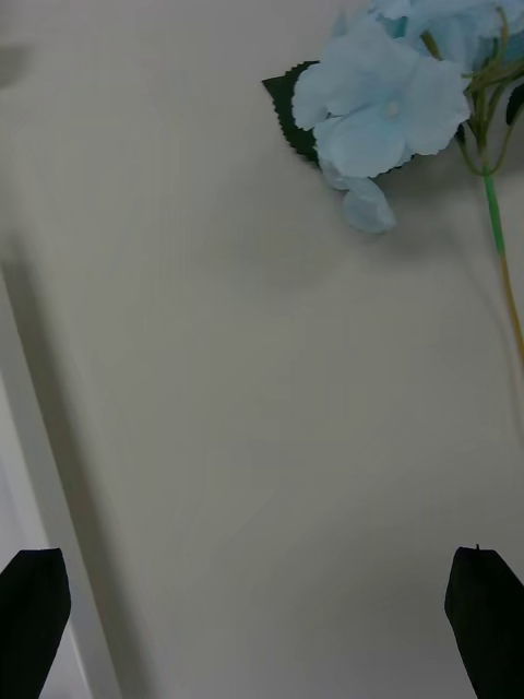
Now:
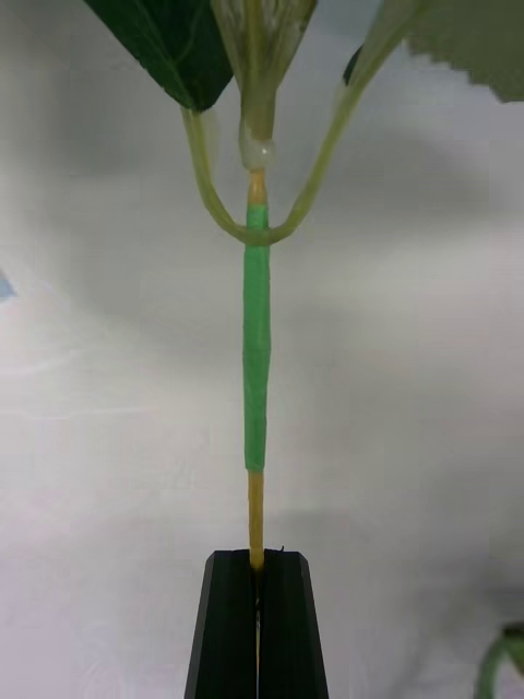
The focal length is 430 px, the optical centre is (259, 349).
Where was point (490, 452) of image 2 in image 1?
out of view
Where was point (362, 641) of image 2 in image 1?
out of view
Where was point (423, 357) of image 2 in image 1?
out of view
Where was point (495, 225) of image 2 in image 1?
out of view
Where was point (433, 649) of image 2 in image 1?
out of view
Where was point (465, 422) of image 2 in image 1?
out of view
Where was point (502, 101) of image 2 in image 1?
out of view
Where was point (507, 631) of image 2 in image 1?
out of view
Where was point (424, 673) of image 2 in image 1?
out of view
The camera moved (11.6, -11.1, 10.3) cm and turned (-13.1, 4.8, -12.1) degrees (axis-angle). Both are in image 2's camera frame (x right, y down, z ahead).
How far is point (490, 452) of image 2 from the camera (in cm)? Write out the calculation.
Same point in image 1: out of view, so can't triangulate
Depth: about 13.3 cm
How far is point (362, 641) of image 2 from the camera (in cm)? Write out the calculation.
Same point in image 1: out of view, so can't triangulate
Depth: about 15.2 cm
